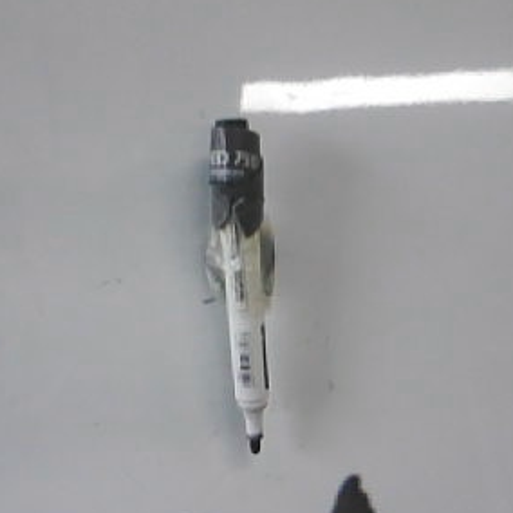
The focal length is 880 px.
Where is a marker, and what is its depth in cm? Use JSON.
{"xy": [241, 255], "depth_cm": 35.3}
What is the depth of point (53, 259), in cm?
37.0
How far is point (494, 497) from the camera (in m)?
0.417
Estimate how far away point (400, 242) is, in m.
0.382
